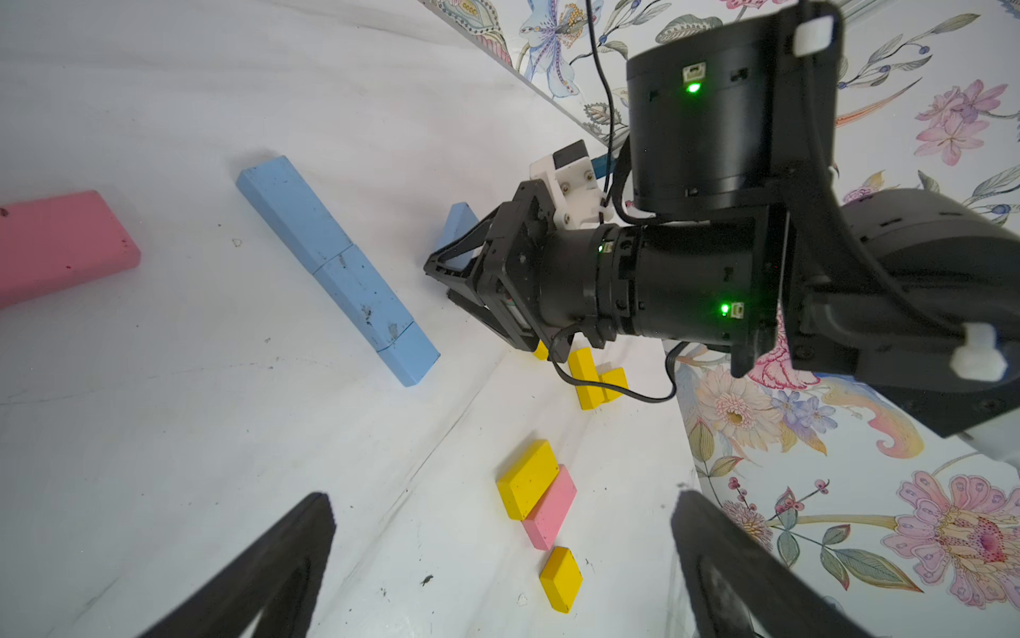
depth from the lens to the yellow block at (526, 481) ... 28.4 cm
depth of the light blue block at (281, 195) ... 20.4 cm
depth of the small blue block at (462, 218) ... 30.2 cm
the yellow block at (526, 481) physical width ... 3.5 cm
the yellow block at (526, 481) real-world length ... 6.0 cm
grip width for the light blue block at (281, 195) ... 3.0 cm
